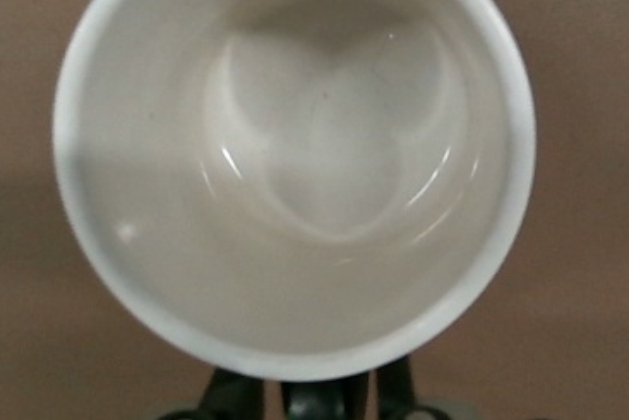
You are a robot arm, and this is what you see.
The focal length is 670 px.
sideways offset the dark handle at (323, 410) vs gripper
0.1 inches right.
